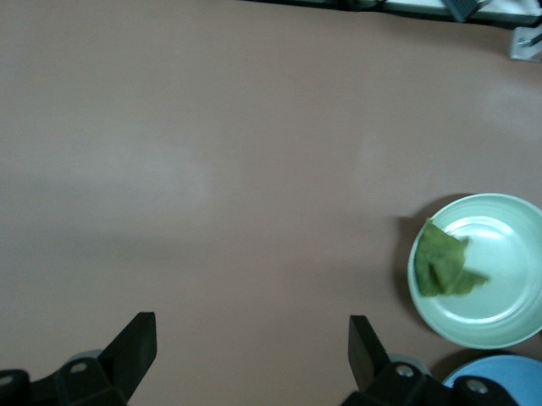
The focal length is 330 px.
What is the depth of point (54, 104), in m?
0.449
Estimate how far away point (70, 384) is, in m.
0.095
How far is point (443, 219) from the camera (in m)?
0.427
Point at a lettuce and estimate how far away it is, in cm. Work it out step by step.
Pixel: (443, 264)
Endpoints: (424, 226), (459, 294)
Size in pixels = √((459 - 424)² + (294 - 226)²) = 76 px
True size ≈ 9.4 cm
Distance from the camera = focal length · true size / size in pixels = 330 · 9.4 / 76 = 40.8 cm
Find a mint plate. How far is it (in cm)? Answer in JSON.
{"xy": [508, 314], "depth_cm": 43.2}
